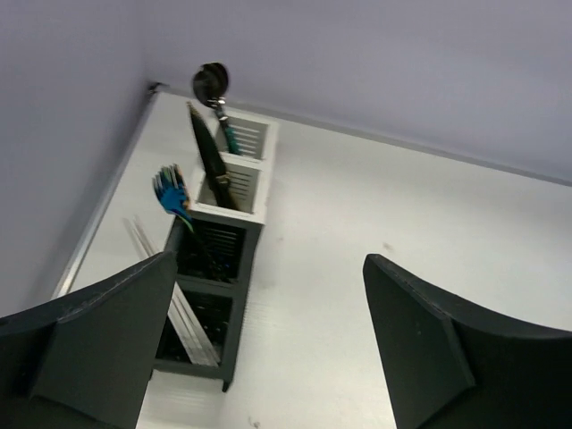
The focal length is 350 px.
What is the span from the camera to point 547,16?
539 millimetres

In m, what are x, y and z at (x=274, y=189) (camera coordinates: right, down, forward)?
(-0.014, -0.054, 0.634)

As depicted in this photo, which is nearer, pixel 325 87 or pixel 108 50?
pixel 108 50

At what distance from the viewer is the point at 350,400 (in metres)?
0.477

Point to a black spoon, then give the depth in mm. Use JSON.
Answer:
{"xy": [212, 82], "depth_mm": 473}

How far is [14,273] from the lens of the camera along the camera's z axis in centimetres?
41.9

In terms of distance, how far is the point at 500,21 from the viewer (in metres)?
0.551

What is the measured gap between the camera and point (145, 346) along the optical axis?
0.118 m

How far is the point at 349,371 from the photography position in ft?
1.628

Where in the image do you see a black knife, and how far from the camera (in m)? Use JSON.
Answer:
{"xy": [209, 155], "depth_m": 0.456}

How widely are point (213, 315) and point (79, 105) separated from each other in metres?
0.345

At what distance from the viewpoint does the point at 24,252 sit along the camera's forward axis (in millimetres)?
428

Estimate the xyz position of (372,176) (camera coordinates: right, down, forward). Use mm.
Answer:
(178, -86, 694)

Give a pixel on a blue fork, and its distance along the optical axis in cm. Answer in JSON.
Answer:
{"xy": [170, 191], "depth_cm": 38.1}

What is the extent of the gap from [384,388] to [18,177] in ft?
1.770

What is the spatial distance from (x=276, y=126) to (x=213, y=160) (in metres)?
0.129

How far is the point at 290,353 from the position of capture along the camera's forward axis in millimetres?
495

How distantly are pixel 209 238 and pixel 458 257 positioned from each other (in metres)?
0.449

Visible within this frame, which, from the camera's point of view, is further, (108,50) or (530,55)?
(530,55)

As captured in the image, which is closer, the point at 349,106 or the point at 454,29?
the point at 454,29
